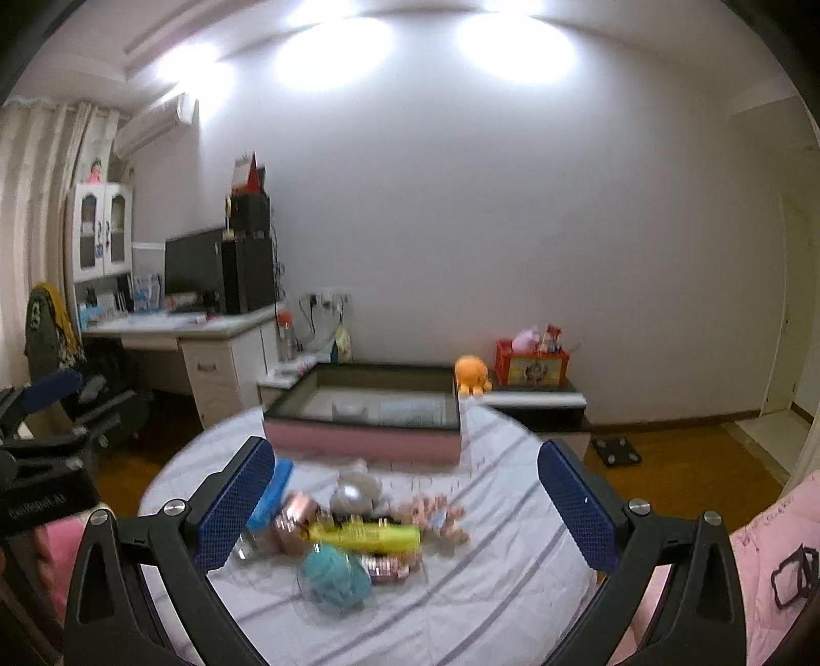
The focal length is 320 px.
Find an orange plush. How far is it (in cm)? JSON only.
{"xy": [469, 377], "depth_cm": 128.0}
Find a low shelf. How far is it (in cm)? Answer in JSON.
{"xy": [533, 400], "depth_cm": 121.7}
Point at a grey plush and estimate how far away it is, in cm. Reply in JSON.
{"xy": [356, 492], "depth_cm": 29.5}
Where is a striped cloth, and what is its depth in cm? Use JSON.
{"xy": [513, 518], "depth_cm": 28.9}
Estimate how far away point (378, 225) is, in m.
1.42
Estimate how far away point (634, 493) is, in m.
1.06
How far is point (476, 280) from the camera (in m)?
1.45
